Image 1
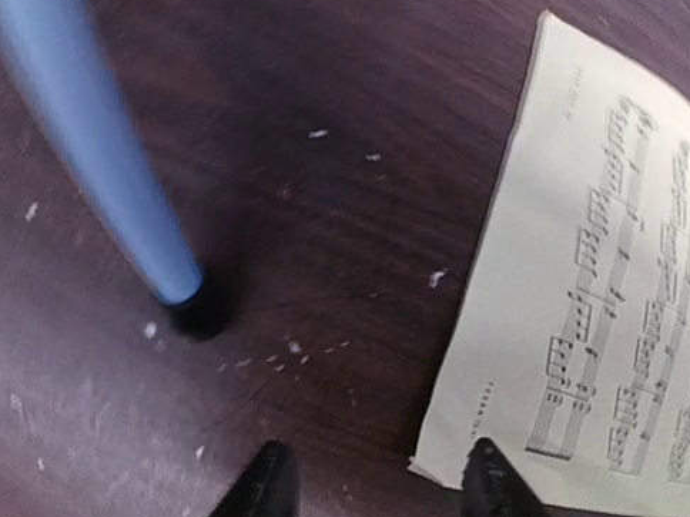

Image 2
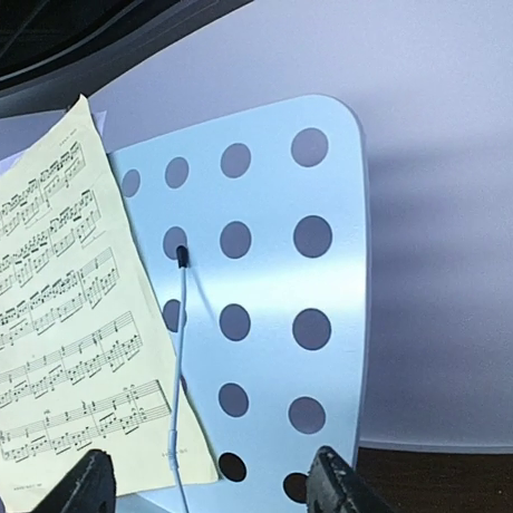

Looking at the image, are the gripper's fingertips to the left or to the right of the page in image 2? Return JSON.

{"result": "right"}

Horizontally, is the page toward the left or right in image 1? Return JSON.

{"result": "right"}

